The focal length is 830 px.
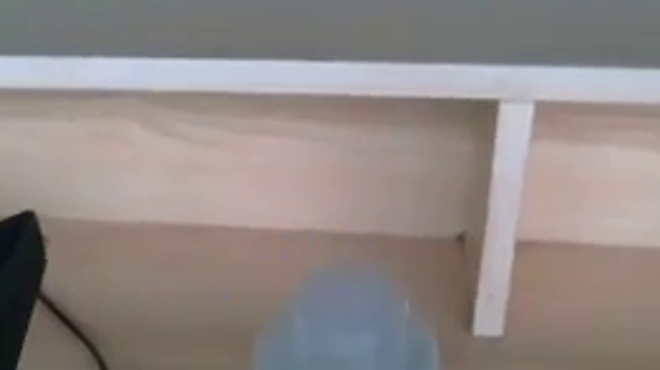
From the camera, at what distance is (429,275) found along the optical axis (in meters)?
0.547

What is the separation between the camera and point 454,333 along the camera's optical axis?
0.499 meters

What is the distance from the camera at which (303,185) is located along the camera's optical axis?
0.583 metres

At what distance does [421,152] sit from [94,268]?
23.8 centimetres

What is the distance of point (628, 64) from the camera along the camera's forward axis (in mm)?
363

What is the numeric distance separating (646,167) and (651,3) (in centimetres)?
13.3

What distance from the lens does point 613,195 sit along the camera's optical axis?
0.545 metres

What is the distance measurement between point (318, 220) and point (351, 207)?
2.6cm

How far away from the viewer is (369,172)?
22.53 inches

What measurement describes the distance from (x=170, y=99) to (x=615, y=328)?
0.321 metres

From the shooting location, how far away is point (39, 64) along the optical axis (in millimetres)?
384

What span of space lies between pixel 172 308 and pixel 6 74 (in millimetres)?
199

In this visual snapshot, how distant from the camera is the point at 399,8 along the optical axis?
430 mm

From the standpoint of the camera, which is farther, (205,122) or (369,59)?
(205,122)

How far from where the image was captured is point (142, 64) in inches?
14.91

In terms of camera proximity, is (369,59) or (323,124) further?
(323,124)

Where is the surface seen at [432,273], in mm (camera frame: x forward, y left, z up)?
(550, -68, -60)

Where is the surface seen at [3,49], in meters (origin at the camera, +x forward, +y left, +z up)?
(0.396, 0.155, 0.064)

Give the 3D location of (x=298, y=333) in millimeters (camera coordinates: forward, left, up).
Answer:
(163, 6, -30)

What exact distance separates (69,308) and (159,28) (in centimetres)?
21.6
